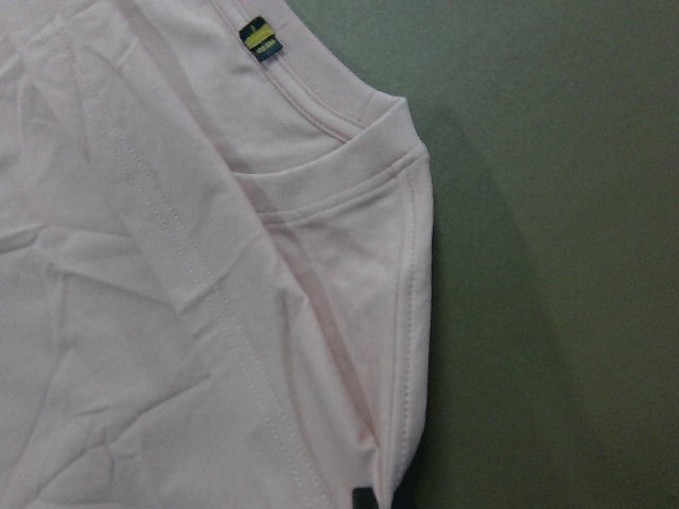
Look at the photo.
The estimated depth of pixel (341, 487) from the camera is 18.5 cm.
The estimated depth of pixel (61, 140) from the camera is 20.8 cm.
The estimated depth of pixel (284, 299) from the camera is 19.6 cm.
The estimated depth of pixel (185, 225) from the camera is 20.2 cm.
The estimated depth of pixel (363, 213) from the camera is 19.4 cm.
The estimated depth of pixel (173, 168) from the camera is 20.3 cm.
